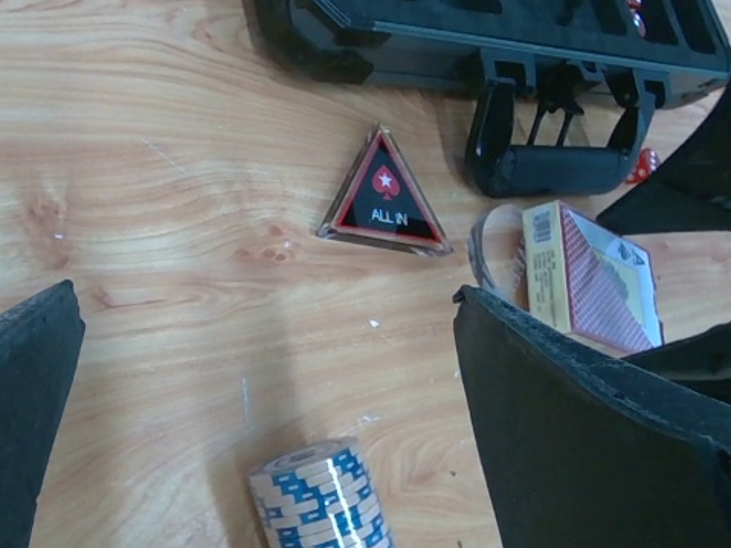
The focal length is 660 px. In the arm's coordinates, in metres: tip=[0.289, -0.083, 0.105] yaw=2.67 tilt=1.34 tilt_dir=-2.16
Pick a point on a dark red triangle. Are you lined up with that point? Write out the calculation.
Dark red triangle: pixel (380, 215)
Going straight down, the gripper lands at: (144, 372)
Offset right in the picture: about 0.099 m
Offset up in the picture: about 0.077 m
Picture right, in the arm's axes = (cos(yaw), sin(yaw)) = (cos(2.67), sin(2.67)) = (-0.891, 0.454)
Picture up, in the arm's axes = (-sin(yaw), cos(yaw)) = (-0.454, -0.891)
Move = offset right * picture right + offset up * picture up = 0.099 * (-0.891, 0.454) + 0.077 * (-0.454, -0.891) = (-0.123, -0.024) m
Target = tip + move = (0.289, -0.083) + (-0.123, -0.024) = (0.166, -0.107) m
Length of the move = sqrt((-0.123)^2 + (-0.024)^2) = 0.125 m
Lined up (within 0.02 m)? 0.125 >= 0.02, so no
